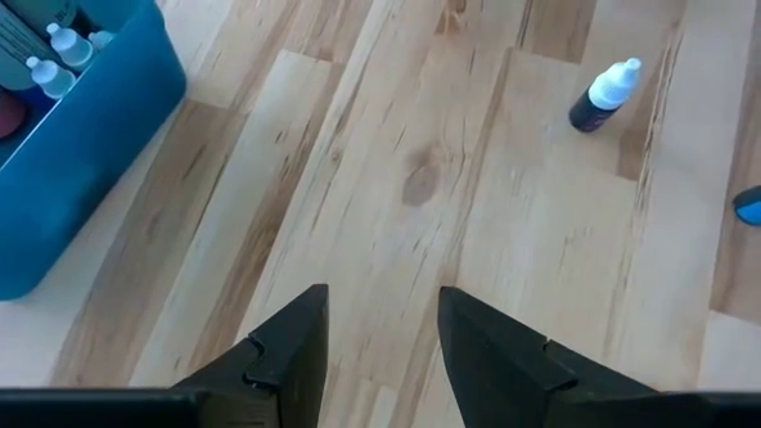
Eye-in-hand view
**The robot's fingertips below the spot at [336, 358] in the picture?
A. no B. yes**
A

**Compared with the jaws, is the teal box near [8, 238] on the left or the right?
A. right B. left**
B

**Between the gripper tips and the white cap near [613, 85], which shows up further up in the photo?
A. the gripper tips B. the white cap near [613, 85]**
B

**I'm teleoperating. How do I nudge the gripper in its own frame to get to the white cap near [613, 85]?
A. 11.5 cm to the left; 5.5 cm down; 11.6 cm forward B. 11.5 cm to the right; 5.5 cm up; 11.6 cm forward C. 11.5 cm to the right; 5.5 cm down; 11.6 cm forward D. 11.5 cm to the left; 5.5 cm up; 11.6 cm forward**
B

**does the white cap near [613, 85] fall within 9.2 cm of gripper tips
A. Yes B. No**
B

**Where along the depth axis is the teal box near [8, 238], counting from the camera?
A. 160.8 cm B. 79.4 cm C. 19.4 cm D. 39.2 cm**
C

